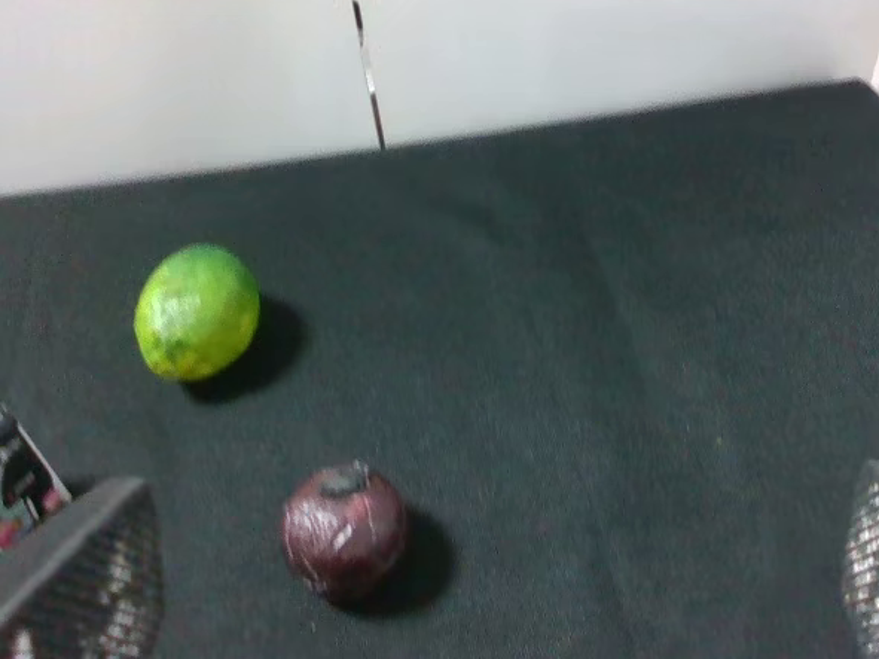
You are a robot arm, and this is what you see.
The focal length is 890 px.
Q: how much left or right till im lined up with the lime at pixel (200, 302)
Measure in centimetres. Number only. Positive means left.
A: 15
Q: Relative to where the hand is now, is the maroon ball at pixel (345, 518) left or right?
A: left
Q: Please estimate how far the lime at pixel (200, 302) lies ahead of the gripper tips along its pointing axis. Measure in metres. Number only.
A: 0.36
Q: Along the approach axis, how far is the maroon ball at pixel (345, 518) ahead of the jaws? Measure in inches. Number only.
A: 9
